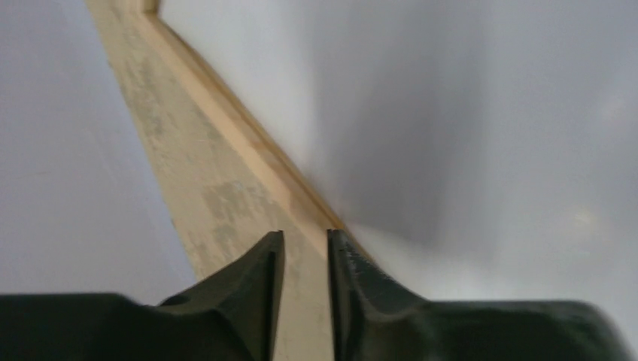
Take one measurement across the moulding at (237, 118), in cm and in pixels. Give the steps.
True size ≈ 2.0 cm
Opposite edges: (220, 132), (247, 111)
Size in pixels = sqrt((247 - 220)^2 + (132 - 111)^2) = 34 px
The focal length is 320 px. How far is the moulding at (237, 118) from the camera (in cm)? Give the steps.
Depth = focal length * true size / size in pixels = 320 * 2.0 / 34 = 18.8 cm
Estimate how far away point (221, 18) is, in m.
0.163
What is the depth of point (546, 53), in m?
0.093
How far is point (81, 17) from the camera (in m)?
0.248
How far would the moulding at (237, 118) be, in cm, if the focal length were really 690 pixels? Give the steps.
Depth = focal length * true size / size in pixels = 690 * 2.0 / 34 = 40.6 cm
